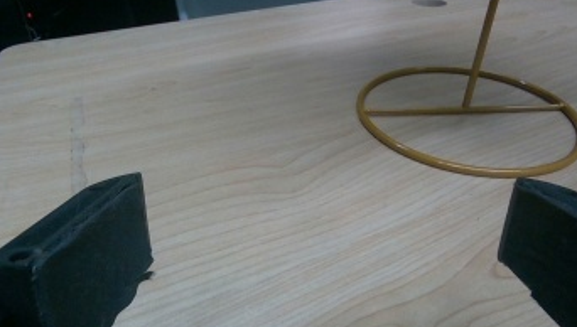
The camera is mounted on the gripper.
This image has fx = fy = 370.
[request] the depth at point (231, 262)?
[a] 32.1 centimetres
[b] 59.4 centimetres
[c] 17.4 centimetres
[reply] c
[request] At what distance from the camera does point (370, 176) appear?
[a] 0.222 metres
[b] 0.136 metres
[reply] a
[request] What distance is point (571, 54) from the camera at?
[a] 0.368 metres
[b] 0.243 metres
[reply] a
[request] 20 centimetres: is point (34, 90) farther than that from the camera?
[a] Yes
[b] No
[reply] a
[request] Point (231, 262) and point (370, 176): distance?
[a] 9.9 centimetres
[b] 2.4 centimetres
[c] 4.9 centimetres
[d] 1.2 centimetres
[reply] a
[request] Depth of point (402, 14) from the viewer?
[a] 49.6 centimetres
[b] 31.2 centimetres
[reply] a
